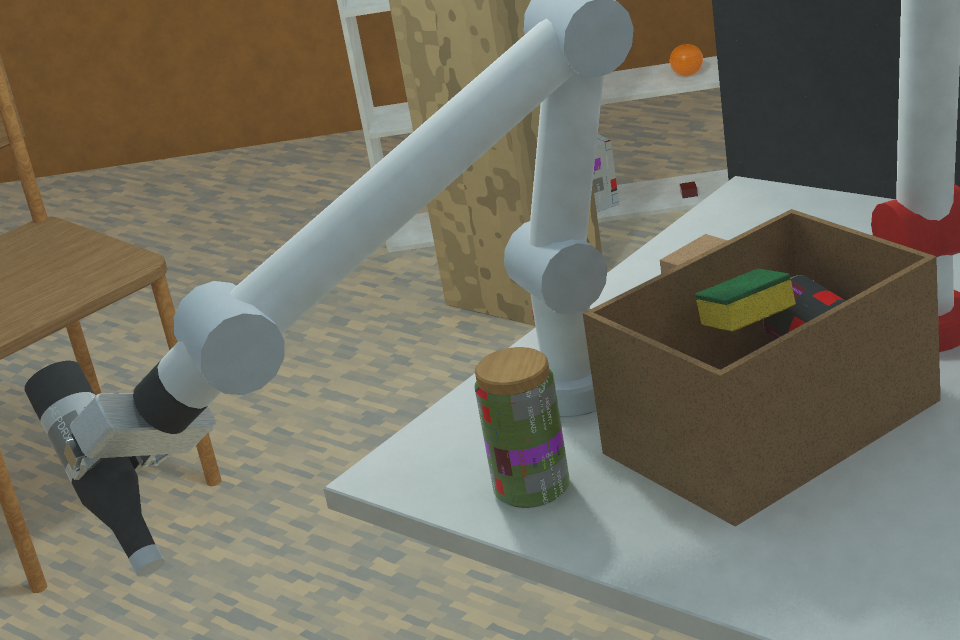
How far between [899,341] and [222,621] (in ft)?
4.524

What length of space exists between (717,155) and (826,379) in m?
2.472

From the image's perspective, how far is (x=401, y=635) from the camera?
251.3 centimetres

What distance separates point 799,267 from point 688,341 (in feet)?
0.546

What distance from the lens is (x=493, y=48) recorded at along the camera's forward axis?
3.066 metres

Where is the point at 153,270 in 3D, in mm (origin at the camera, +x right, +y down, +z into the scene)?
(-561, -85, 2774)

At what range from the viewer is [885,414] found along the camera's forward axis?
5.422 feet

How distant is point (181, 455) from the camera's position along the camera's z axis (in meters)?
3.108

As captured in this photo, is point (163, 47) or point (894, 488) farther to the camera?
point (163, 47)

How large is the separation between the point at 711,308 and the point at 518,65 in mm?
318

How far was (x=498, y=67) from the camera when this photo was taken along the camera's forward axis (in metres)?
1.612

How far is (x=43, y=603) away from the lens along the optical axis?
2.742m

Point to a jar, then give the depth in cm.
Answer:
[521, 427], 159.5 cm

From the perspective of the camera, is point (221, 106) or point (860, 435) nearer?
point (860, 435)

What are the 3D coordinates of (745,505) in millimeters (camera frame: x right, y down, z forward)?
(257, 180, 1562)

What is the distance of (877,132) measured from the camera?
212.1cm

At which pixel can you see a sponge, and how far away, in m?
(745, 299), 1.645 m

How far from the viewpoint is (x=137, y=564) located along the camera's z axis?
1553 mm

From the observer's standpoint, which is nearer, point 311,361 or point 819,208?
point 819,208
